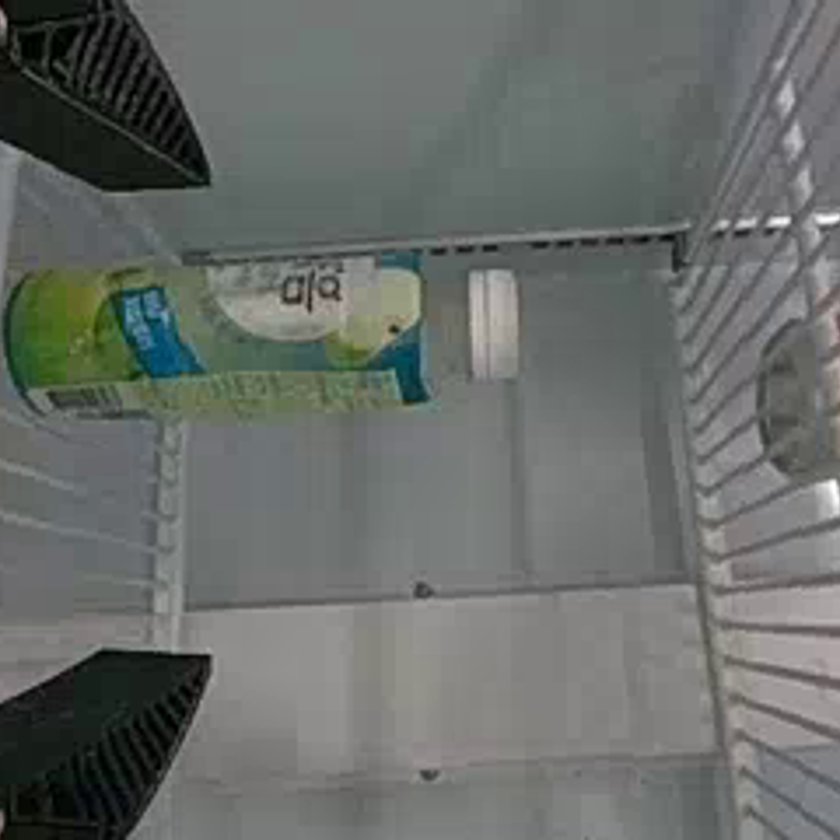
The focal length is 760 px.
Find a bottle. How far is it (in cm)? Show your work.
Pixel: (239, 341)
Opposite edges: (5, 350), (515, 325)
Size in pixels = √((515 − 5)² + (350 − 325)²) = 511 px
True size ≈ 17.4 cm
Distance from the camera = focal length × true size / size in pixels = 760 × 17.4 / 511 = 25.9 cm
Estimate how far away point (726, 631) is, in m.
0.378
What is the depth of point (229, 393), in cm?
26.9
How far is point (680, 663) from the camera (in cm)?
38.7
